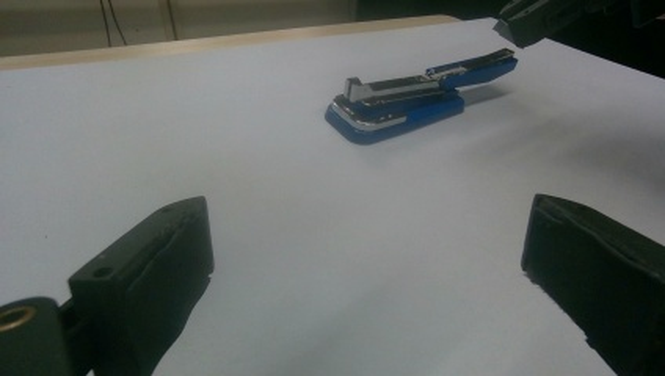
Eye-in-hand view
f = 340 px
Which is farther away in this picture, the surface at x=239, y=298 or the surface at x=79, y=201?
=> Probably the surface at x=79, y=201.
From the viewpoint of this shot, is the surface at x=446, y=182 under 20 in away? (yes/no)
=> Yes
Which is the far one, the surface at x=317, y=80 or the stapler?
=> The surface at x=317, y=80 is the farther one.
